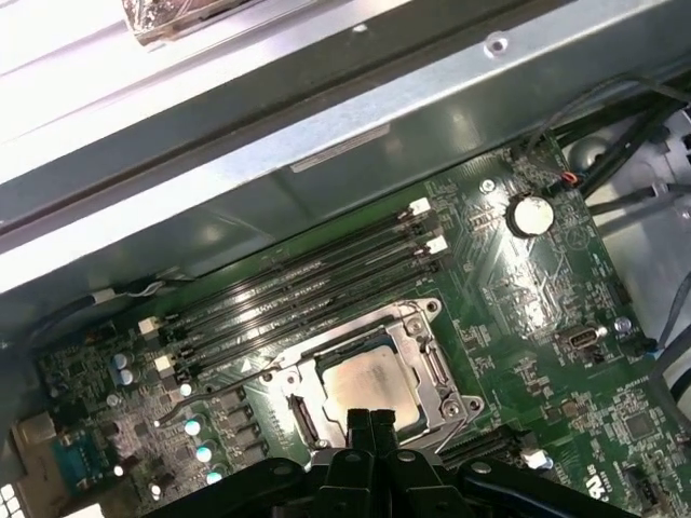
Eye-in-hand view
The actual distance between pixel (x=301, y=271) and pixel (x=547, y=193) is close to 14 cm.
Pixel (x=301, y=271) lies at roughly 23 cm from the camera.
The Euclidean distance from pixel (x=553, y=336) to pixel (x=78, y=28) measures 33 cm.
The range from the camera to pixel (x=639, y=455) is 22 cm.
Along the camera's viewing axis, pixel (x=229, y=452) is 23 cm out.
